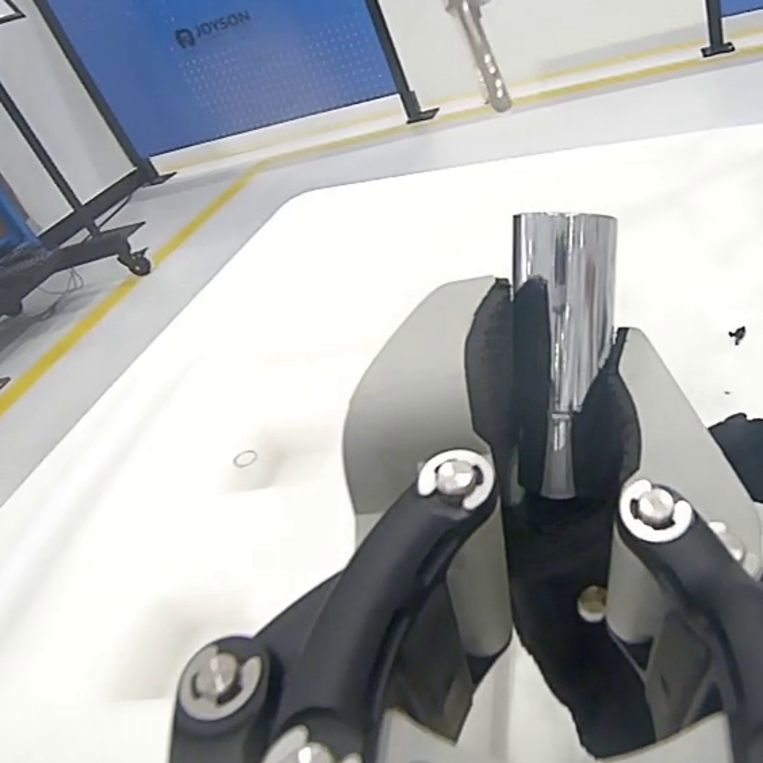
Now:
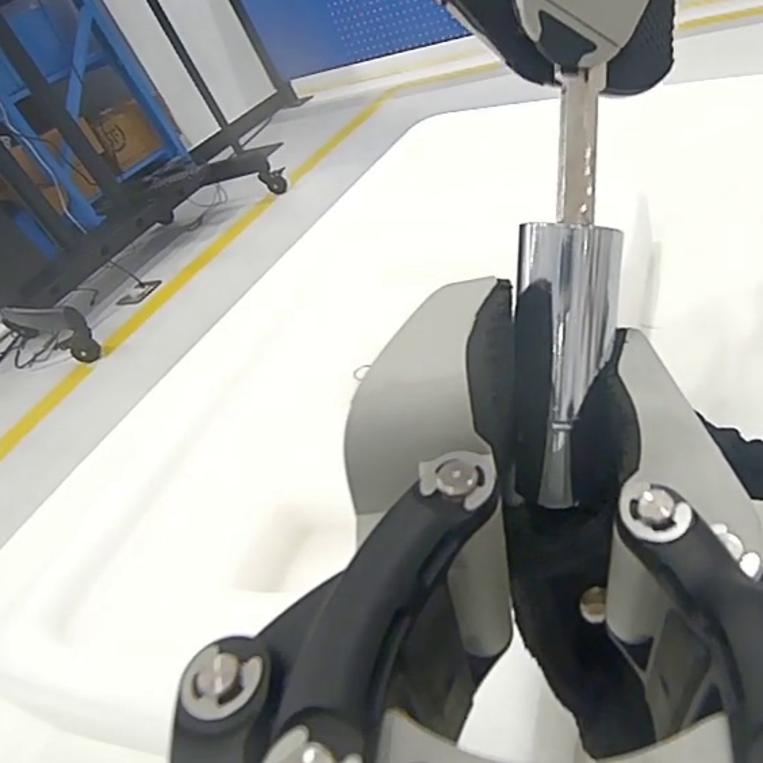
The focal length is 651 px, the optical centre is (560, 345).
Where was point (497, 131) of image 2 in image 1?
[380, 202]
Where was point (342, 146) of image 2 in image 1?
[211, 223]
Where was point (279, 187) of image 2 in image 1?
[142, 268]
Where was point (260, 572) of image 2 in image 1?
[142, 679]
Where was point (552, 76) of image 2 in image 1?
moved
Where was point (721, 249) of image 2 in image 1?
hidden
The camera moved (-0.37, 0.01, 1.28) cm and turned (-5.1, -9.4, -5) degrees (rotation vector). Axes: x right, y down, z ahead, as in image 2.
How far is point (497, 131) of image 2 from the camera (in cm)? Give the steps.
In image 1: (380, 202)
Lens distortion: small
Without the rotation = (380, 202) rotated by (5.1, 9.4, 5) degrees = (503, 134)
Disparity in x = 503 - 497 = 6 px, too small to triangulate
Estimated depth ≈ 59.3 cm
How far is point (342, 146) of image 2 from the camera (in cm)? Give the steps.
In image 1: (211, 223)
Lens distortion: small
Without the rotation = (211, 223) rotated by (5.1, 9.4, 5) degrees = (346, 148)
Disparity in x = 346 - 342 = 4 px, too small to triangulate
Estimated depth ≈ 269.5 cm
